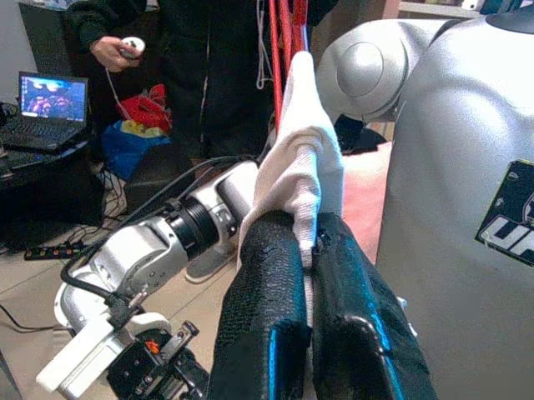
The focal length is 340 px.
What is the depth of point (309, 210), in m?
0.074
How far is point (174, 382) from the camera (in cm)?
27.6
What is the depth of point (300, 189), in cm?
7.5
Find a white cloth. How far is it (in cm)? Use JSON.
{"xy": [299, 182], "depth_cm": 7.6}
